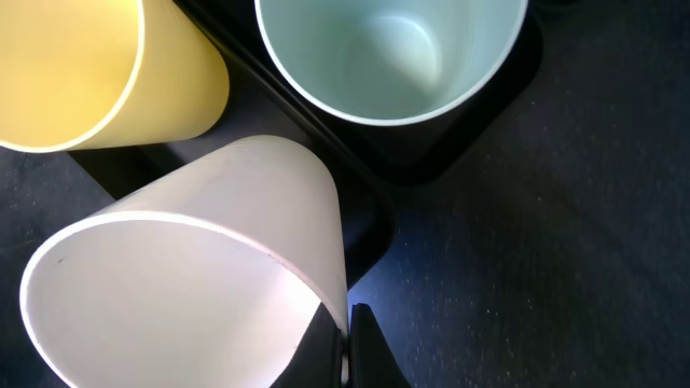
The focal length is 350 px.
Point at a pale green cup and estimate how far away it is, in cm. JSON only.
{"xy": [386, 59], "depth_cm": 17.1}
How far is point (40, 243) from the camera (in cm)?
20.9
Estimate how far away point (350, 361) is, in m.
0.073
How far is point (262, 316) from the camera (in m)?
0.125
